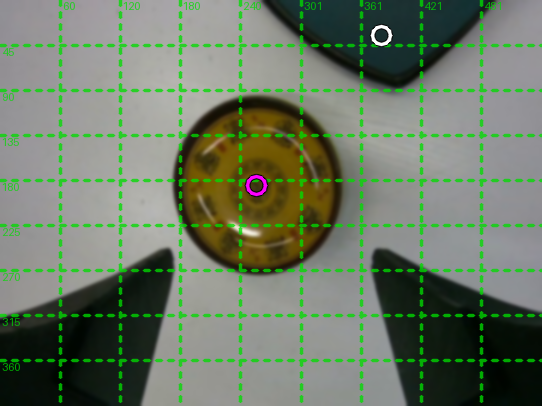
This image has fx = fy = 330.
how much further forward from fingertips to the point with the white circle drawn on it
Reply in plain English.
Approximately 7 in.
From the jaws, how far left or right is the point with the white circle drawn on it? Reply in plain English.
3 in right to line up with the point with the white circle drawn on it.
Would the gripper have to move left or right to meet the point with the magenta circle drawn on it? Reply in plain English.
Left, I think.
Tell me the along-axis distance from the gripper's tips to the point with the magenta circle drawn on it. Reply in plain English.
Around 5 in to go.
